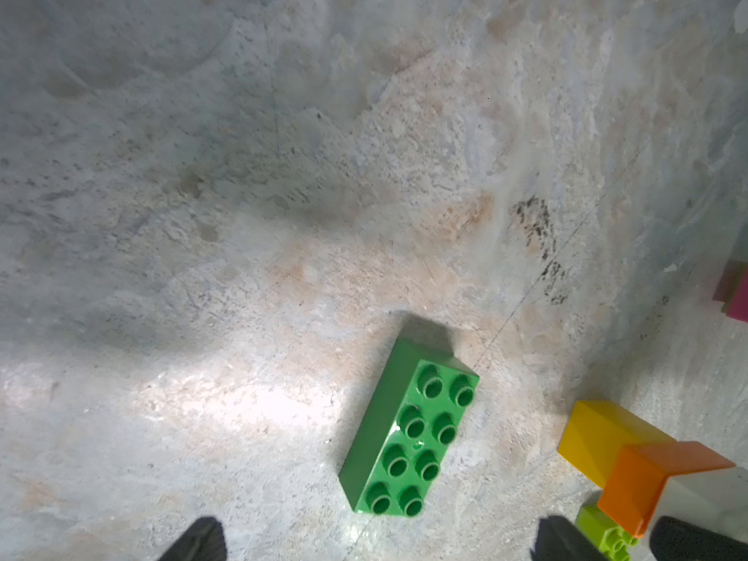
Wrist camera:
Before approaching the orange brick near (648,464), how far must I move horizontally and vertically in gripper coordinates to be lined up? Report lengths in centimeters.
To center the orange brick near (648,464) on the tool axis, the gripper moves 11.4 cm to the right and 4.4 cm down.
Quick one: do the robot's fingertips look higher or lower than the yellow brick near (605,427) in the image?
In the image, the robot's fingertips appear lower than the yellow brick near (605,427).
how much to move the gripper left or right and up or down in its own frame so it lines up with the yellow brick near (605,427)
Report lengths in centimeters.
You'd move 11.4 cm to the right and 5.4 cm down.
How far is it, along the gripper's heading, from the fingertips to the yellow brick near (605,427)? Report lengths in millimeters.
Approximately 91 mm.
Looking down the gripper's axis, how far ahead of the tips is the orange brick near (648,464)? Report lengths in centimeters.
Around 6.0 cm forward.
